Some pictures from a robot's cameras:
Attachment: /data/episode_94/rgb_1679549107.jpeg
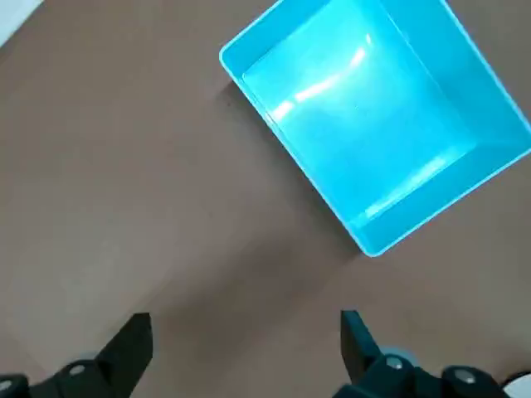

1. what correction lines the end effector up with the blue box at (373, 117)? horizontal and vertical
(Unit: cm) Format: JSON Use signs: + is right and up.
{"right_cm": 16.8, "up_cm": 14.1}
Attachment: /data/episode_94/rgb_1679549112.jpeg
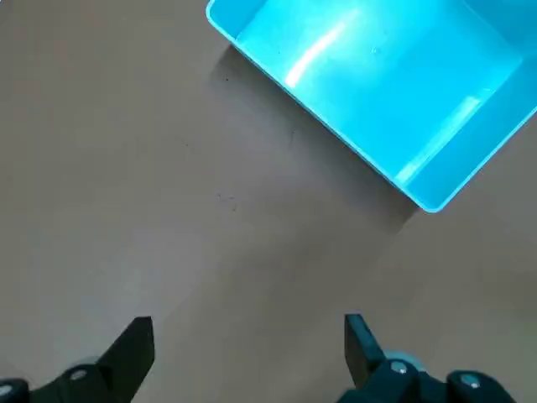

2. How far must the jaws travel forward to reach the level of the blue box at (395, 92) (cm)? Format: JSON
{"result_cm": 28.8}
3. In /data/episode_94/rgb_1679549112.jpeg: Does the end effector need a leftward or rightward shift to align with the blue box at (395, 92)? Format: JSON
{"result": "right"}
